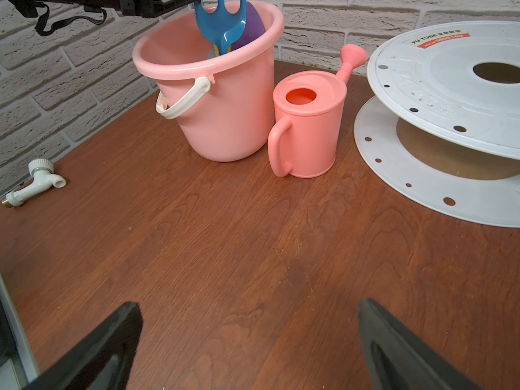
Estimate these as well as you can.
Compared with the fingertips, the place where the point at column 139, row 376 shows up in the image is lower.
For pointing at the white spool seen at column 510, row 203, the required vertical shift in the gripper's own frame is down.
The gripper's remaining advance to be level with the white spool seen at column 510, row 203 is 0.182 m.
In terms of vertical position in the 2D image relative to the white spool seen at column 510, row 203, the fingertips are further down.
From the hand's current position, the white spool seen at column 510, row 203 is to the right.
